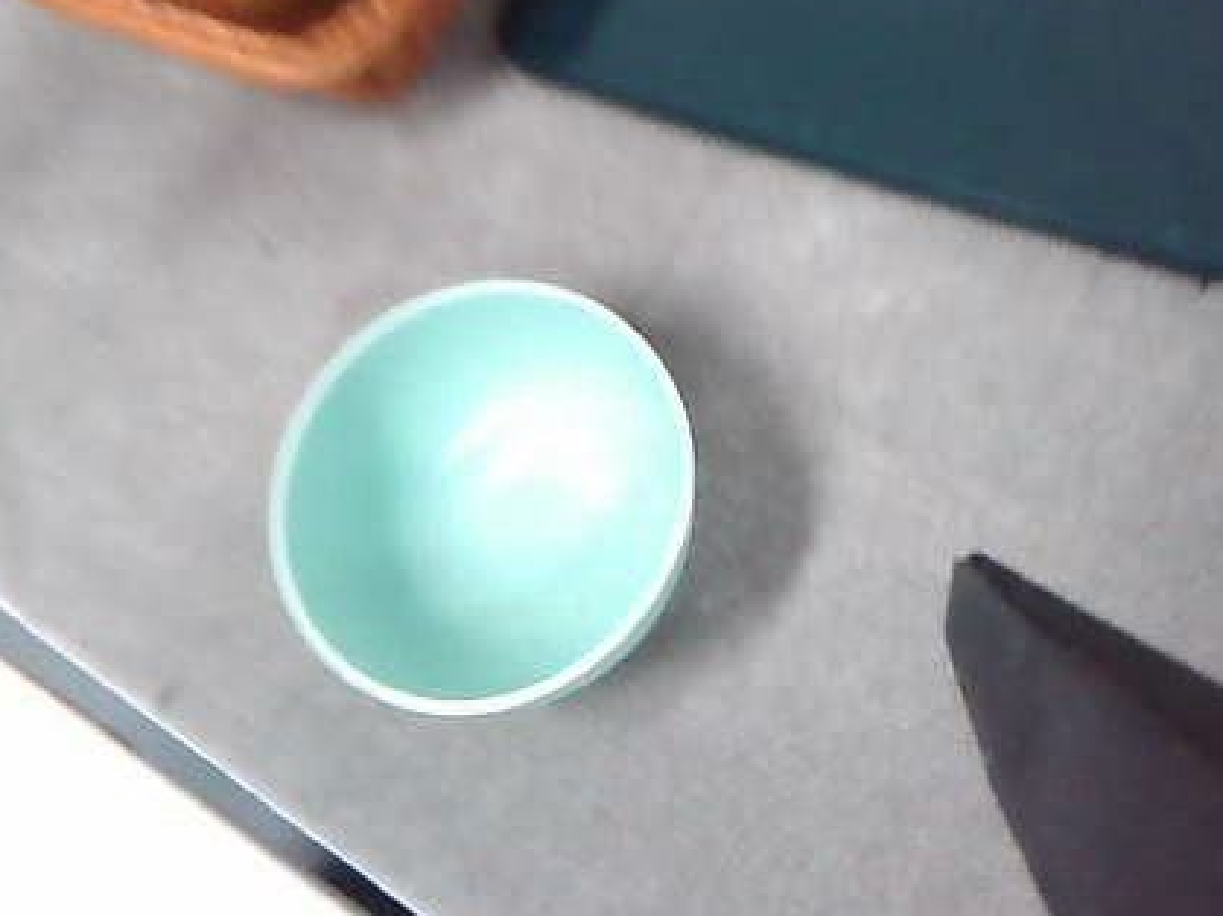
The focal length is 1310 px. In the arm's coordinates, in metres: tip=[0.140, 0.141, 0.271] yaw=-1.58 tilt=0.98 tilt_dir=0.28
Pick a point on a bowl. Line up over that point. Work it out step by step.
Bowl: at (485, 497)
Spot straight below the gripper: (866, 909)
Offset right in the image ≈ -0.095 m
Offset up in the image ≈ 0.117 m
Image right, in the arm's axes = (cos(yaw), sin(yaw)) = (cos(-1.58), sin(-1.58)) = (-0.009, -1.000)
Image up, in the arm's axes = (-sin(yaw), cos(yaw)) = (1.000, -0.009)
Move = offset right * image right + offset up * image up = -0.095 * (-0.009, -1.000) + 0.117 * (1.000, -0.009) = (0.118, 0.094) m
Target = tip + move = (0.140, 0.141) + (0.118, 0.094) = (0.258, 0.235) m
Length of the move = sqrt(0.118^2 + 0.094^2) = 0.151 m
Lined up before moving (within 0.02 m)? 0.151 >= 0.02, so no
